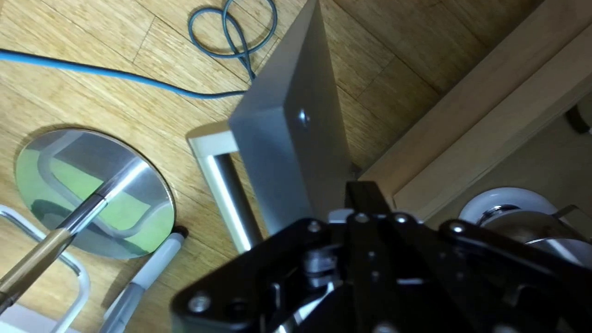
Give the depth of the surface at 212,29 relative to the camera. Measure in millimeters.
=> 792 mm.
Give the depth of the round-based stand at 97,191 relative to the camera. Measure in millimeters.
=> 1026 mm.
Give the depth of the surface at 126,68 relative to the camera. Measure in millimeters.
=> 856 mm.
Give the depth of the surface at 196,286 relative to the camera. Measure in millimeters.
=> 91 mm.
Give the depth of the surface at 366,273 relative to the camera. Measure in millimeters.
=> 90 mm.
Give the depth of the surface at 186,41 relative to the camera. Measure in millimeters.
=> 811 mm.
